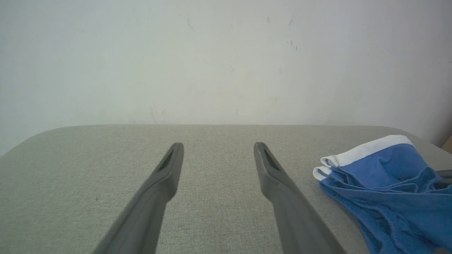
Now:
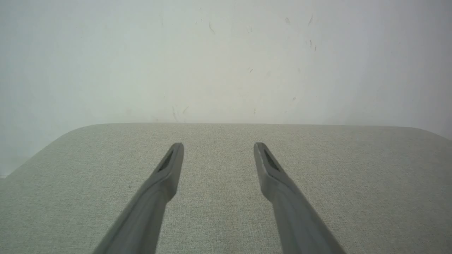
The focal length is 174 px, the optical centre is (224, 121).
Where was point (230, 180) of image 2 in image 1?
[208, 188]
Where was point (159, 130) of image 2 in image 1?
[134, 133]
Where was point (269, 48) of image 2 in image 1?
[251, 47]
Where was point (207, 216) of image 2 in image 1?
[181, 229]
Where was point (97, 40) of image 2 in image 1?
[64, 34]
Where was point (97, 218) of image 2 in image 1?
[58, 237]
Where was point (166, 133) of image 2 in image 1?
[142, 136]
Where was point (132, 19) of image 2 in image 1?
[104, 13]
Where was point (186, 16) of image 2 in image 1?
[163, 11]
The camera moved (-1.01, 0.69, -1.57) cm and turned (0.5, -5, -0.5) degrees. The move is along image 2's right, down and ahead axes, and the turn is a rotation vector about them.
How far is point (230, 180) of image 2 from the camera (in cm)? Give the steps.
In image 1: (208, 188)
Lens distortion: small
Corrected for the turn = (208, 188) rotated by (-0.5, 5, 0.5) degrees = (223, 189)
Shift in y = 189 - 180 = 9 px, too small to triangulate
Depth ≈ 25.6 cm
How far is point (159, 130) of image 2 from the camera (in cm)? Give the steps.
In image 1: (134, 133)
Lens distortion: small
Corrected for the turn = (134, 133) rotated by (-0.5, 5, 0.5) degrees = (152, 133)
Shift in x = 152 - 159 = -7 px, too small to triangulate
Depth ≈ 40.8 cm
